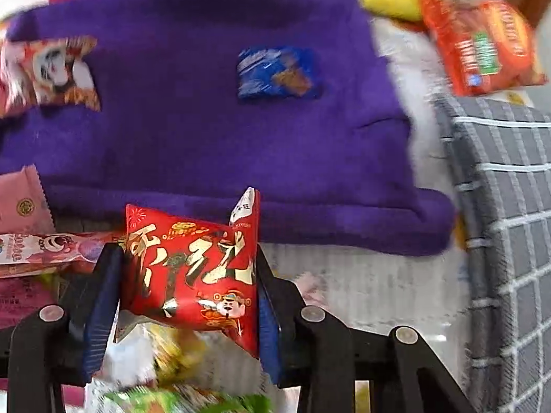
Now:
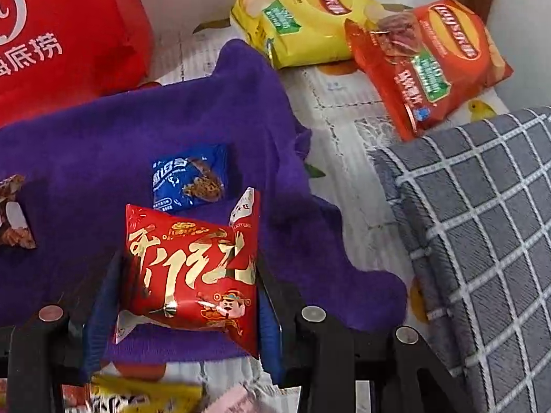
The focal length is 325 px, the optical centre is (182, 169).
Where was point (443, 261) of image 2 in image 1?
[488, 194]
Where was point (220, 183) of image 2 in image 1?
[307, 81]
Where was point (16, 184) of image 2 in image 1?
[87, 46]
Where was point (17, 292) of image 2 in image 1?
[70, 154]
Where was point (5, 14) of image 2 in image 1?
out of view
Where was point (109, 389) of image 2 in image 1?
hidden
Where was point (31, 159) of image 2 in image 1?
[102, 31]
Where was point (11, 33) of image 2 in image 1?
out of view
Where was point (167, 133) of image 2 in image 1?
[253, 31]
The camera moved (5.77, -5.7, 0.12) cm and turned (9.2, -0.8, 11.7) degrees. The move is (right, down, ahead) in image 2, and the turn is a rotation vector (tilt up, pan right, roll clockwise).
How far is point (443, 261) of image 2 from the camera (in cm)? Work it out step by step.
In image 1: (488, 194)
Lens distortion: too large to triangulate
Depth ≈ 13.9 cm
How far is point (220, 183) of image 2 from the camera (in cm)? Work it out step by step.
In image 1: (307, 81)
Lens distortion: too large to triangulate
Depth ≈ 23.1 cm
